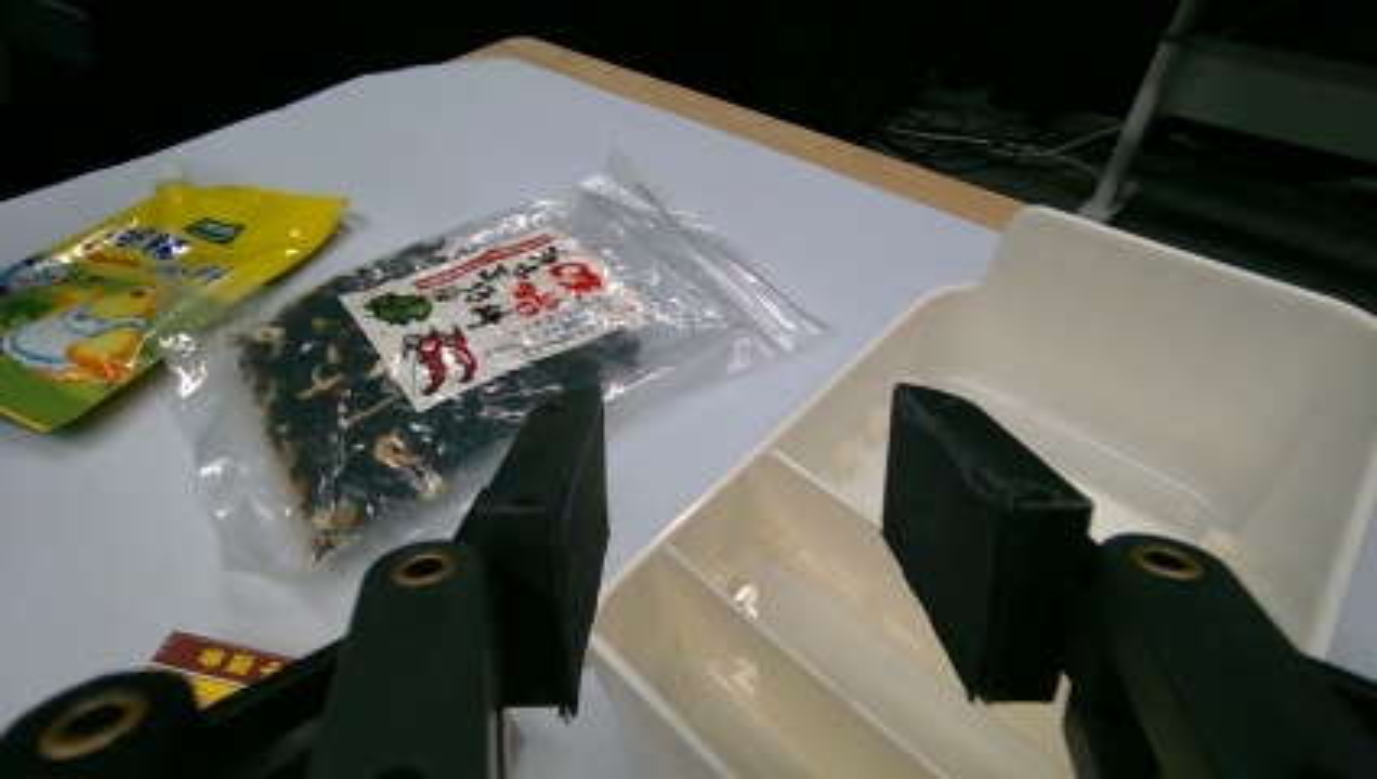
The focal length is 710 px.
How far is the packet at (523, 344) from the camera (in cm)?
34.4
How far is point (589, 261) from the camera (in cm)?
38.0
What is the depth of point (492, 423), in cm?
29.8
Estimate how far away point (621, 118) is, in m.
0.54
